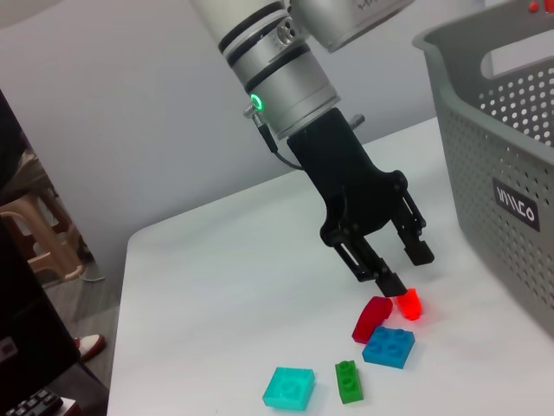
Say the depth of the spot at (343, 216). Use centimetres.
40.6 cm.

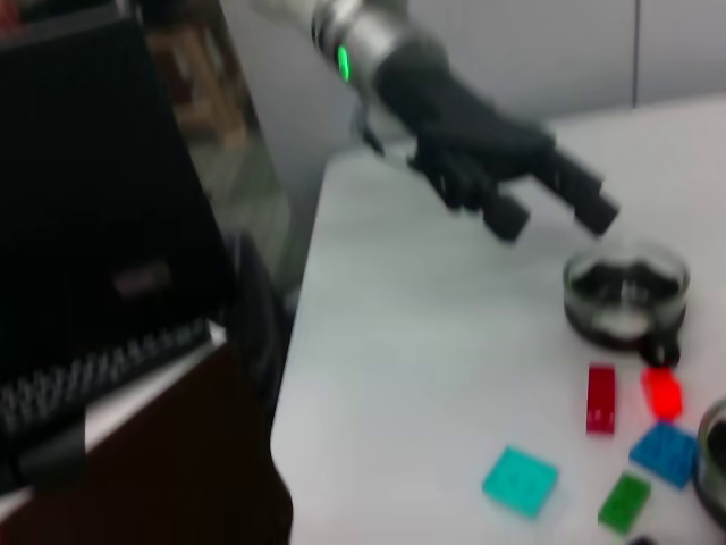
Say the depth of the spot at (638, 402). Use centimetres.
41.7 cm.

